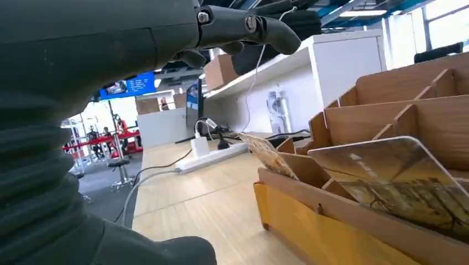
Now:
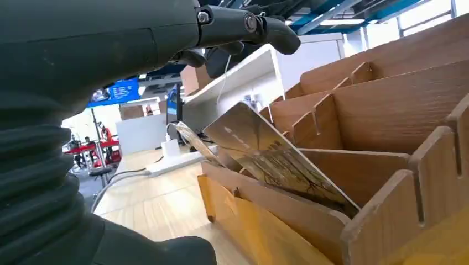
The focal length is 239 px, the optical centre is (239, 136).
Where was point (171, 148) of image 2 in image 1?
[201, 146]
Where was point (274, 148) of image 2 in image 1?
[421, 182]
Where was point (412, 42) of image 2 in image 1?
out of view
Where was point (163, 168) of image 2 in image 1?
[194, 165]
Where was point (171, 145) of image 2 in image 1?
[201, 142]
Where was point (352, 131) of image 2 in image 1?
[438, 145]
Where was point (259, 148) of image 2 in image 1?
[393, 179]
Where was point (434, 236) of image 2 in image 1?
out of view
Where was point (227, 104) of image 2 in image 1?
[249, 99]
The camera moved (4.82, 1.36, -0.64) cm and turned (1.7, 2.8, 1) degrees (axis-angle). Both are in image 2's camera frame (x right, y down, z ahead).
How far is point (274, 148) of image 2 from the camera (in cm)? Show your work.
In image 1: (421, 182)
Lens distortion: small
Corrected for the turn = (421, 182) rotated by (-1.7, -2.8, -1) degrees = (405, 185)
Parallax in x = 405 - 274 = 131 px
Pixels from centre = 405 - 239 = 166 px
Depth = (focal length × move right - pixels from centre × move ahead) / parallax = (239 × 4.82 - 166 × (-0.64)) / 131 = (1151.98 - (-106.24)) / 131 = 1258.22 / 131 = 9.6 cm
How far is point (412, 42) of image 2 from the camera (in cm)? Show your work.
In image 1: out of view, so can't triangulate
Depth ≈ 17.5 cm
